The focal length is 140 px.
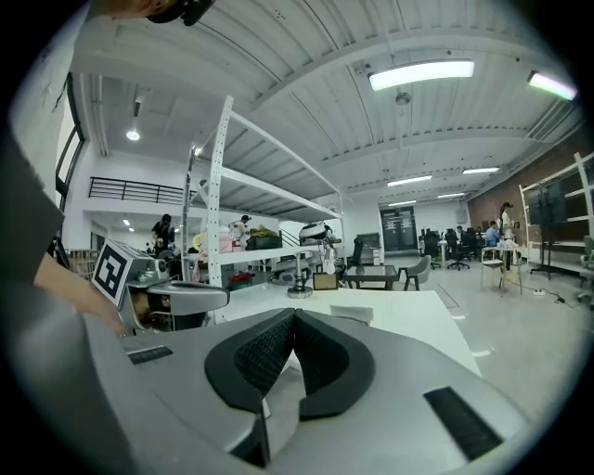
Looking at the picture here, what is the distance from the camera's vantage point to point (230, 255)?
1.985ft

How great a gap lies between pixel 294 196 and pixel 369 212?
15.888ft

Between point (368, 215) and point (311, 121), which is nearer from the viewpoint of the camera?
point (311, 121)

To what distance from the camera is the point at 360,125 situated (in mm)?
1813

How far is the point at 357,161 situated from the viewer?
2.91 meters

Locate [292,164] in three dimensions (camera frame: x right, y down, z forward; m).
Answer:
(-0.047, -0.720, 1.298)

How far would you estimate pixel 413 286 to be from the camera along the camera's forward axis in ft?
4.18

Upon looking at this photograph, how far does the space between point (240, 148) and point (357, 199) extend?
5132 millimetres

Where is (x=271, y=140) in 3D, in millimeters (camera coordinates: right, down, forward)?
(-194, -721, 916)

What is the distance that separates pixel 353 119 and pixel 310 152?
1.07 meters

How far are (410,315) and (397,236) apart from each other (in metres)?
5.49

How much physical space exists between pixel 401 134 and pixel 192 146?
9.721 ft

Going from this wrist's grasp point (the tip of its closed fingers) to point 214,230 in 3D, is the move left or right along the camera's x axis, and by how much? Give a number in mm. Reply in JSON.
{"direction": "left", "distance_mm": 349}

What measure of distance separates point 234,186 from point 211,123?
2338 millimetres

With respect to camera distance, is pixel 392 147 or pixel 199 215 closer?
pixel 392 147

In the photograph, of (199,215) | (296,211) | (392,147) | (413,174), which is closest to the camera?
(296,211)

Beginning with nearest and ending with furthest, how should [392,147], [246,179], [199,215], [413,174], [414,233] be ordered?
[246,179] → [392,147] → [413,174] → [414,233] → [199,215]

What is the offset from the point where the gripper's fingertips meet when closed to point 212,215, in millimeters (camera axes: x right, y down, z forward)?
(-361, -145, 440)

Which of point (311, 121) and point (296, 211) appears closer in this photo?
point (296, 211)

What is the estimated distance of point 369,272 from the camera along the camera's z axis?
5.067 ft

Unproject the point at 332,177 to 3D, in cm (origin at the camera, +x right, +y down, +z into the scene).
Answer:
(99.7, -168.5, 372.8)

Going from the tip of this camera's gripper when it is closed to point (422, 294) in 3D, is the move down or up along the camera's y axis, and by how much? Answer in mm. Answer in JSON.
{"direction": "down", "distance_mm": 224}

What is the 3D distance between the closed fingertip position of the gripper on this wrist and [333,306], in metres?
0.45

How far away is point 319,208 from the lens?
4.748 feet

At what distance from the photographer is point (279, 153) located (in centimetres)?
110.4

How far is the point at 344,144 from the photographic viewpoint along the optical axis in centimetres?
231.1

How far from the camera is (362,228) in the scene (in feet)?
16.75
